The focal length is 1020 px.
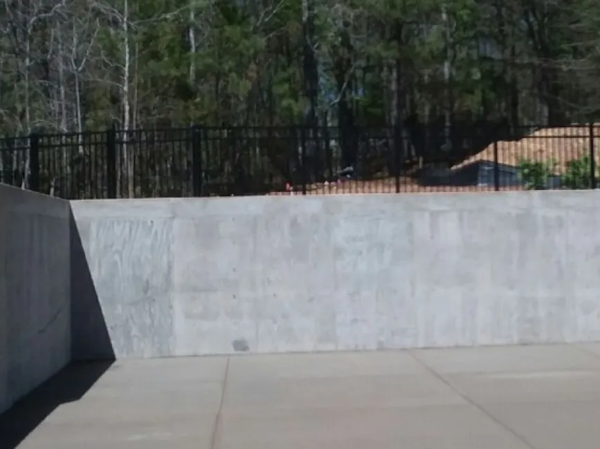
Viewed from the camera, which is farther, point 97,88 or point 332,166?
point 97,88

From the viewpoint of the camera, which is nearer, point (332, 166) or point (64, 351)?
point (64, 351)

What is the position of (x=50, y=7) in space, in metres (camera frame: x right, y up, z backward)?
(-6.28, 5.46, -26.14)

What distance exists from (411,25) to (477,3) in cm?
528

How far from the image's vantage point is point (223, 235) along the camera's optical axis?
13.9 m

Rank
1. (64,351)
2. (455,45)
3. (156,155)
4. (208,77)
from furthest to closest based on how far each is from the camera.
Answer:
(455,45) → (208,77) → (156,155) → (64,351)

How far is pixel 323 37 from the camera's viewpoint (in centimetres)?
2918

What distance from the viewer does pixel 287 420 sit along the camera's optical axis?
904 cm

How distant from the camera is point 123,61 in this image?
25.8 m

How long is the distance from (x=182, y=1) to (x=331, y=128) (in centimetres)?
1295

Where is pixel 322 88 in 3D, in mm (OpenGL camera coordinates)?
(686, 4064, -30585)

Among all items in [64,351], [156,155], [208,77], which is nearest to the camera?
[64,351]

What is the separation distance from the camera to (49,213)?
12094 mm

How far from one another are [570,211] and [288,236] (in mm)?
3983

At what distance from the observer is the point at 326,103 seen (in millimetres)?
30486

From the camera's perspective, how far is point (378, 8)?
27069 millimetres

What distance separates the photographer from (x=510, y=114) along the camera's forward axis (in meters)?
33.3

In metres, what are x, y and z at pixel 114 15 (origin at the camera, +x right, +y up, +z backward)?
(-4.47, 5.05, -24.98)

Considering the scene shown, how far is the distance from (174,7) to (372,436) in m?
19.7

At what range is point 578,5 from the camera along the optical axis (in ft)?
105

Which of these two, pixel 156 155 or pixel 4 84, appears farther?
pixel 4 84

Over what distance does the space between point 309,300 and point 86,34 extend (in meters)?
14.9

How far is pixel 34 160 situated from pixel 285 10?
603 inches
